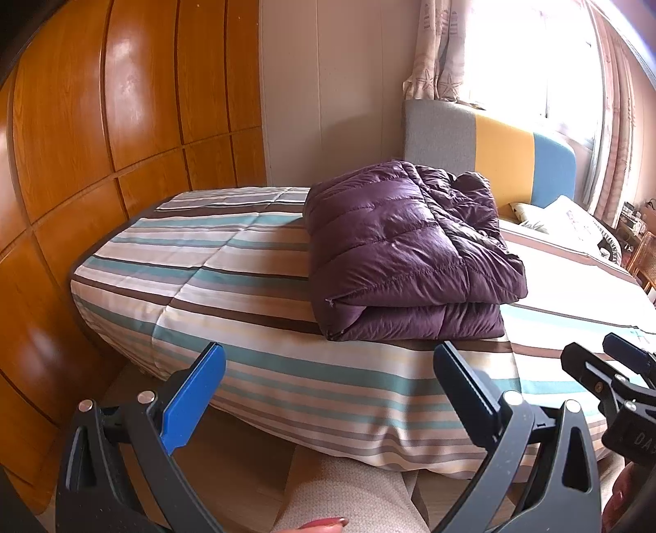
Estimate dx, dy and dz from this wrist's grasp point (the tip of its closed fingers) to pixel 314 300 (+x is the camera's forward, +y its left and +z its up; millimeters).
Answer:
(116, 12, 9)

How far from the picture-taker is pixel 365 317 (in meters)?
0.244

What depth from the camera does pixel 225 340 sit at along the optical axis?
25.9 cm

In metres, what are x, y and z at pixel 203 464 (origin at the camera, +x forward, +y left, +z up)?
(0.452, 0.323, -0.493)

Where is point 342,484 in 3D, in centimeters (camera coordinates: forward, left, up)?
(18.3, -1.4, -20.6)

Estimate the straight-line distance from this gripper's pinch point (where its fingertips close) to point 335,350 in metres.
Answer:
0.126

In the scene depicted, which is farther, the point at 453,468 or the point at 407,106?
the point at 407,106

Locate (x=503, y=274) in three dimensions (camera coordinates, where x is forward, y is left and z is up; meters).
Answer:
(0.212, -0.180, 0.000)

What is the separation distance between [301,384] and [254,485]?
48.6cm

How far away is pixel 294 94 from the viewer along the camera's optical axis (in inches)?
50.46

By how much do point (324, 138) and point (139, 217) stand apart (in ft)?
3.958

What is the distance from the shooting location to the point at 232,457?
48.2 centimetres

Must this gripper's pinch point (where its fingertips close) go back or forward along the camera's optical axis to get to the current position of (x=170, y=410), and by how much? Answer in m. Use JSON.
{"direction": "back", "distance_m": 0.070}

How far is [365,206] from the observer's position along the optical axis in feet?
0.948

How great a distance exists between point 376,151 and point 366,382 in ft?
4.822

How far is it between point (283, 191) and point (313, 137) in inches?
40.36

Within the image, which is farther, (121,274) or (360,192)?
(121,274)

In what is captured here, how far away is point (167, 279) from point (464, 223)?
17.45 inches

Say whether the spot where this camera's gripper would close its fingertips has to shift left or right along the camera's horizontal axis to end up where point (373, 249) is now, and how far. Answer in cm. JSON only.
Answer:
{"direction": "right", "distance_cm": 4.3}

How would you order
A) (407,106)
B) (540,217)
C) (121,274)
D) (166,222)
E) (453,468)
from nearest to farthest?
(453,468) < (121,274) < (166,222) < (540,217) < (407,106)

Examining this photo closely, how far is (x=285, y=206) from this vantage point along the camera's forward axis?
1.804ft

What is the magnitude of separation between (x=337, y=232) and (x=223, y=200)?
1.567 ft

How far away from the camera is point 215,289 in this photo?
0.328m

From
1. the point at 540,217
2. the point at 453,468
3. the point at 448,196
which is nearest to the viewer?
the point at 453,468

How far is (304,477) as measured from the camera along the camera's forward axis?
20.2 centimetres

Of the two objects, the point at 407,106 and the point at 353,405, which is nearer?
the point at 353,405

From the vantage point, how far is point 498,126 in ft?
2.941
